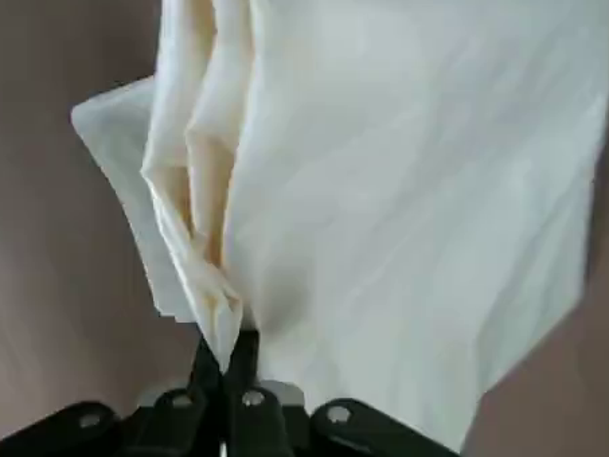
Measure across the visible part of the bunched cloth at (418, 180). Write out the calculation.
Physical size: about 40.2 cm
Edge pixels: (102, 169), (593, 187)
Apparent size = sqrt((593 - 102)^2 + (187 - 169)^2) = 491 px
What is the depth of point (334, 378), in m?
0.194
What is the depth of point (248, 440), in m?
0.093
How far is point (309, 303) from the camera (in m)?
0.177
